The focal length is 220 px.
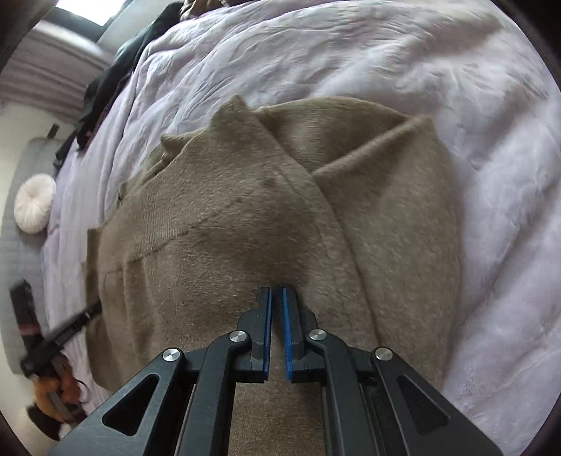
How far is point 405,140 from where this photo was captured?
0.102 meters

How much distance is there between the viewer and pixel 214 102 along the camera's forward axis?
19.0 cm

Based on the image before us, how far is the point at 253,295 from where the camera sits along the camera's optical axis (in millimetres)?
127

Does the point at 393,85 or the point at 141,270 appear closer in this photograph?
the point at 393,85

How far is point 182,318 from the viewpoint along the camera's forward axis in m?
0.147

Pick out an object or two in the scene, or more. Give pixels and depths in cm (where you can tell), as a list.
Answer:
- sweater [245, 228]: 13.1 cm
- round white cushion [34, 203]

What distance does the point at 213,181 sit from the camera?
15.0 centimetres

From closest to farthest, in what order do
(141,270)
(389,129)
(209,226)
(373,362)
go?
(373,362), (389,129), (209,226), (141,270)

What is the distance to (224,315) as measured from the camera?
0.436ft

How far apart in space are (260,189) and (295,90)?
0.103 m

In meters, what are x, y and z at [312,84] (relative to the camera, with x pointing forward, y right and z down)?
(0.145, 0.032, -0.131)

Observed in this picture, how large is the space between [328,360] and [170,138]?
0.237m

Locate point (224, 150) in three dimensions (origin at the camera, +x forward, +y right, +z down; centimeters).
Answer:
(15.0, -3.8, -6.7)

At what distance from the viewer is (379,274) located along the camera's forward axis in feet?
0.343

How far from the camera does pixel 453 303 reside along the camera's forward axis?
0.081 metres

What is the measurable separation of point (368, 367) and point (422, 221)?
81 millimetres

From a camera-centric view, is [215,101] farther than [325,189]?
Yes

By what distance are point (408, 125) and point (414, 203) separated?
0.175 ft
